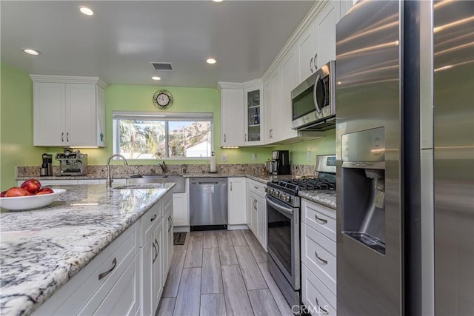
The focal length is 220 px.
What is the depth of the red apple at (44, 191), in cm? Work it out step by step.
Endpoints: (35, 193), (53, 191)
Actual size ~ 9.9 cm
Size in the image = sqrt((53 - 35)**2 + (193 - 191)**2) = 18 px
Distance = focal length * actual size / size in the image = 220 * 9.9 / 18 = 121.0 cm
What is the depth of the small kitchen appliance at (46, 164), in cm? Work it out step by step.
Endpoints: (46, 153), (46, 176)
Actual size ~ 37.1 cm
Size in the image = 176 - 153 = 23 px
Distance = focal length * actual size / size in the image = 220 * 37.1 / 23 = 354.9 cm
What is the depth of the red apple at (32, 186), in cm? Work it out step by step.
Endpoints: (25, 180), (38, 190)
Actual size ~ 8.8 cm
Size in the image = sqrt((38 - 25)**2 + (190 - 180)**2) = 16 px
Distance = focal length * actual size / size in the image = 220 * 8.8 / 16 = 121.0 cm
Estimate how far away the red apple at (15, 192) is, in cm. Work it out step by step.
Endpoints: (5, 194), (29, 193)
Actual size ~ 11.9 cm
Size in the image = sqrt((29 - 5)**2 + (194 - 193)**2) = 24 px
Distance = focal length * actual size / size in the image = 220 * 11.9 / 24 = 109.1 cm
